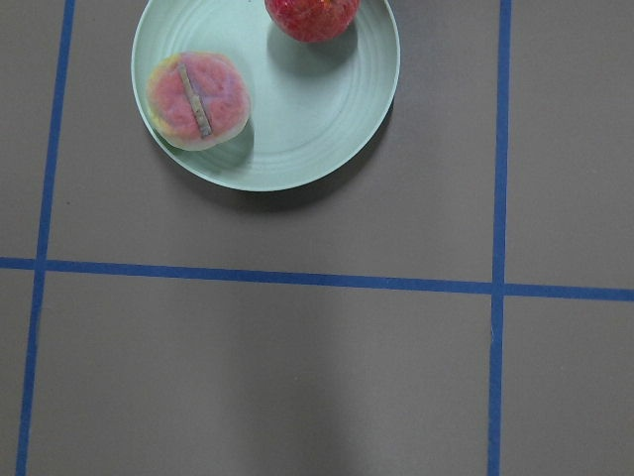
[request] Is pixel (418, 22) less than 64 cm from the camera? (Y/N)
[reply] Y.
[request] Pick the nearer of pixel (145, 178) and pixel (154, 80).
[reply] Pixel (154, 80) is nearer.
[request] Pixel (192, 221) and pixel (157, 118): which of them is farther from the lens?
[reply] Pixel (192, 221) is deeper.
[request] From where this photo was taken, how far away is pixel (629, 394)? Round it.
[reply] Somewhere near 38 cm.
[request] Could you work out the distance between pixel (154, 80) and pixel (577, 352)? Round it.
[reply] It's about 41 cm.
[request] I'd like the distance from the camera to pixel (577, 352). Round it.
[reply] About 38 cm.
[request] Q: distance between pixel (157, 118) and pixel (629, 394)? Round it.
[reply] Around 44 cm.
